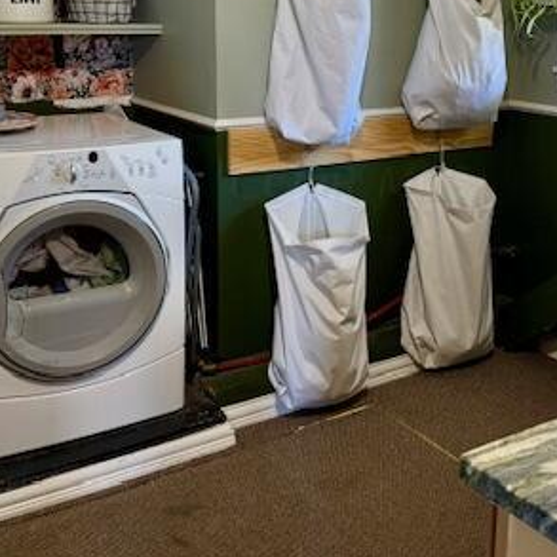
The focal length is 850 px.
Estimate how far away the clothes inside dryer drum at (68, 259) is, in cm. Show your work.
Opposite edges: (8, 283), (128, 263)
Actual size ≈ 37.4 cm
Size in the image = √((128 - 8)² + (283 - 263)²) = 122 px
Depth = focal length × actual size / size in the image = 850 × 37.4 / 122 = 260.6 cm
